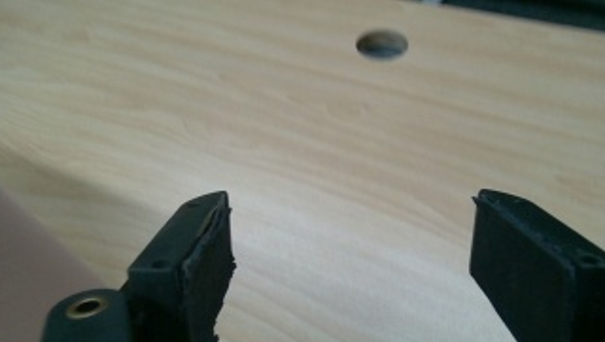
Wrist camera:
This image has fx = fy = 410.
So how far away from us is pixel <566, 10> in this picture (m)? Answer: 1.495
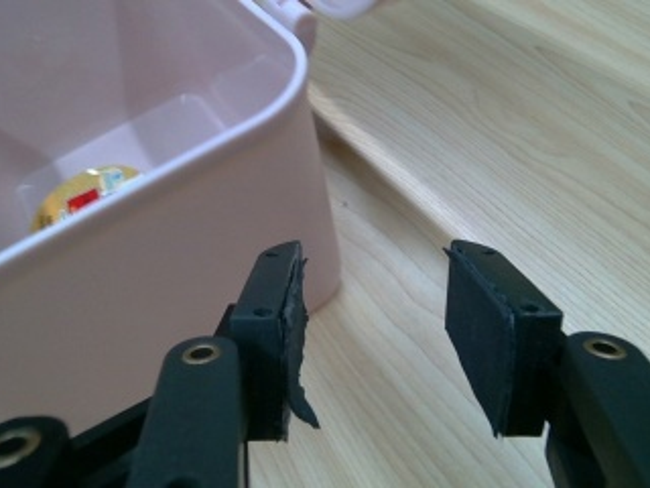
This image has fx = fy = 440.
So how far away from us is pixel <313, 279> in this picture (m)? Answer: 0.200
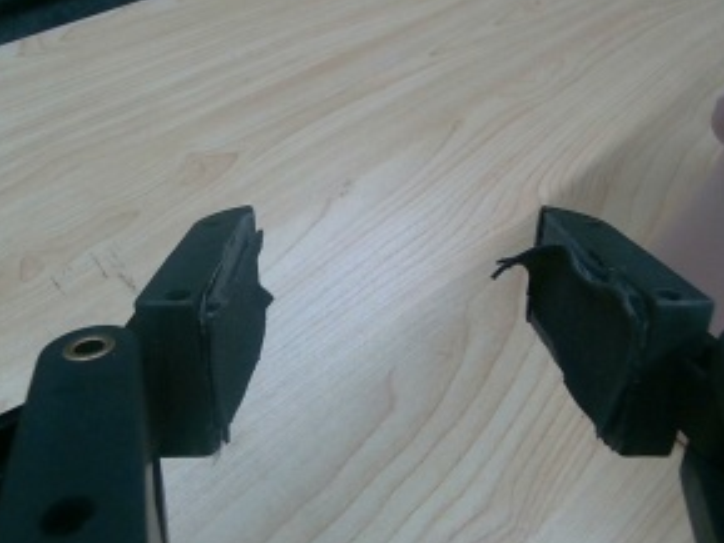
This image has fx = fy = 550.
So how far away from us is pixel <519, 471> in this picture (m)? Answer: 0.226
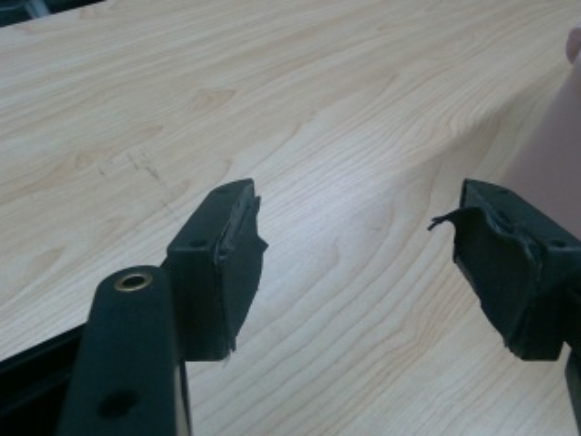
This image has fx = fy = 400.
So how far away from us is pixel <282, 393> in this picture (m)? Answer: 0.198
